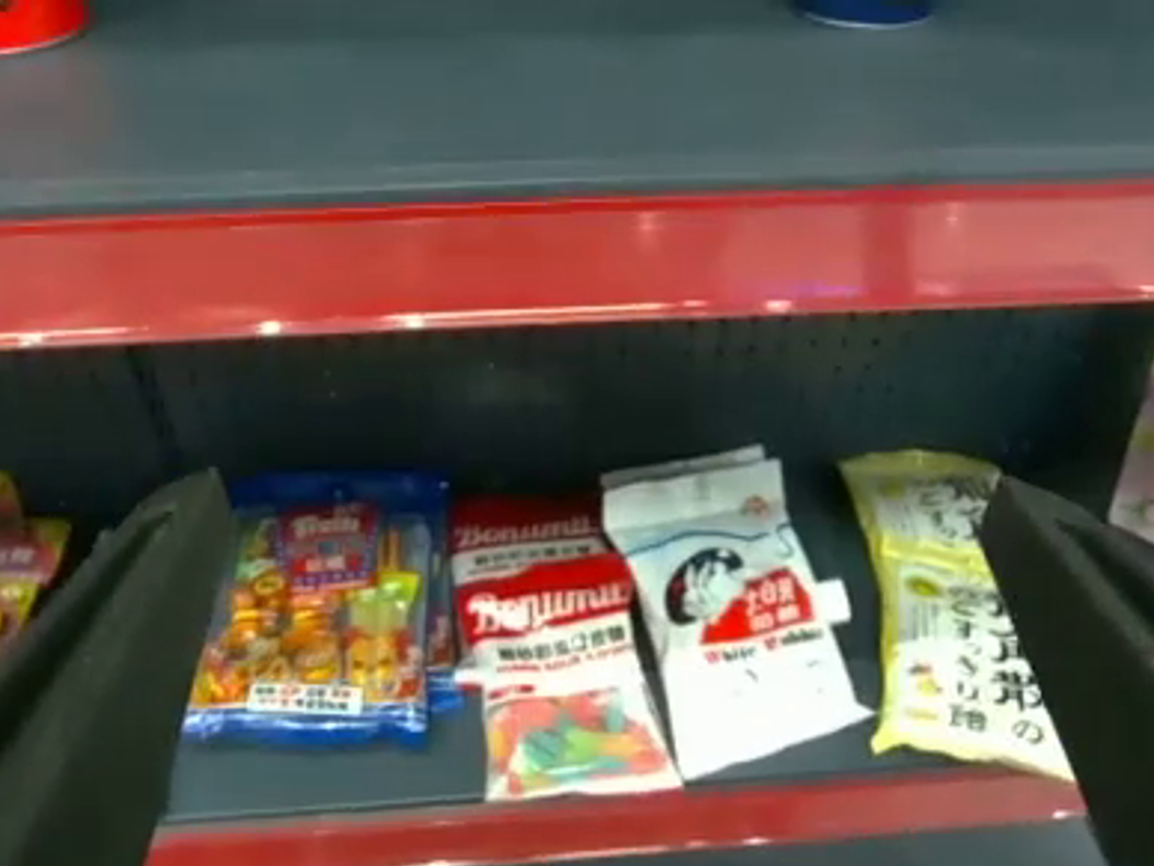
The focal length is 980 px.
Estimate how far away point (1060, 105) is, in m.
0.361
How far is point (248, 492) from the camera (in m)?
0.773
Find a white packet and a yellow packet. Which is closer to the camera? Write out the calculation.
White packet: at (703, 534), depth ≈ 71.8 cm
Yellow packet: at (962, 709), depth ≈ 65.1 cm
Depths: 65.1 < 71.8
Closer to the camera: yellow packet
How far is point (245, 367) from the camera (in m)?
0.717
